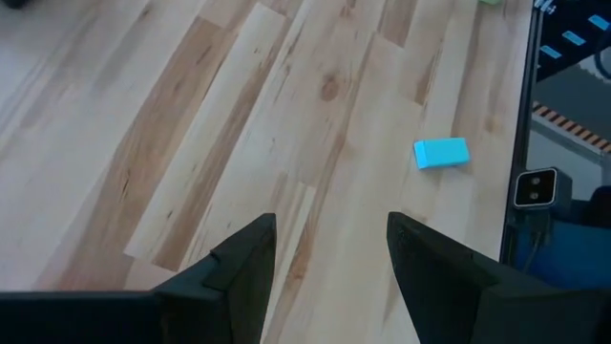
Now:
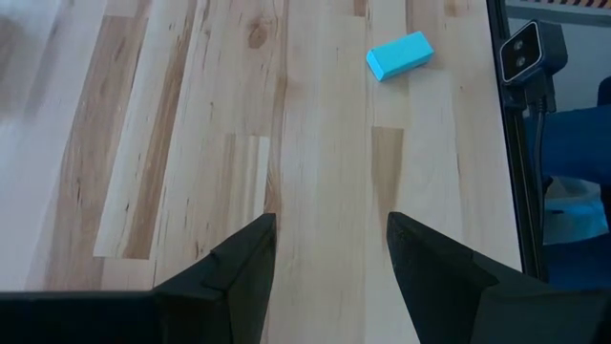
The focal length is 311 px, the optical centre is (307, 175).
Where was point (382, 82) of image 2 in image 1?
[421, 170]
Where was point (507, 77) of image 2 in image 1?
[518, 202]
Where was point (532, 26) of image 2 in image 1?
[551, 172]
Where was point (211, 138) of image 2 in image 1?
[265, 171]
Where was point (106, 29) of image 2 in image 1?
[196, 30]
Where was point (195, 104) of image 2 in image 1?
[259, 134]
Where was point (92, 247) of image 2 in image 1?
[125, 243]
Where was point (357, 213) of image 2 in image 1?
[371, 281]
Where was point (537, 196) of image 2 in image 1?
hidden
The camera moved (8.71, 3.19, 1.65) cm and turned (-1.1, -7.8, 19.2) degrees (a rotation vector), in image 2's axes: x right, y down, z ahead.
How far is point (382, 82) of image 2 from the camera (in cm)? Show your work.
In image 1: (421, 170)
Lens distortion: small
Without the rotation = (421, 170) rotated by (1.1, 7.8, -19.2) degrees = (462, 117)
Disparity in x = 462 - 382 = 80 px
Pixels from centre = 462 - 307 = 155 px
Depth = (focal length * move right - pixels from centre * move ahead) / disparity = (311 * 8.71 - 155 * 1.65) / 80 = (2708.81 - 255.75) / 80 = 2453.06 / 80 = 30.7 cm
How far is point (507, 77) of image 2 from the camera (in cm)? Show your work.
In image 1: (518, 202)
Lens distortion: small
Without the rotation = (518, 202) rotated by (1.1, 7.8, -19.2) degrees = (582, 112)
Disparity in x = 582 - 507 = 75 px
Pixels from centre = 582 - 307 = 275 px
Depth = (focal length * move right - pixels from centre * move ahead) / disparity = (311 * 8.71 - 275 * 1.65) / 75 = (2708.81 - 453.75) / 75 = 2255.06 / 75 = 30.1 cm
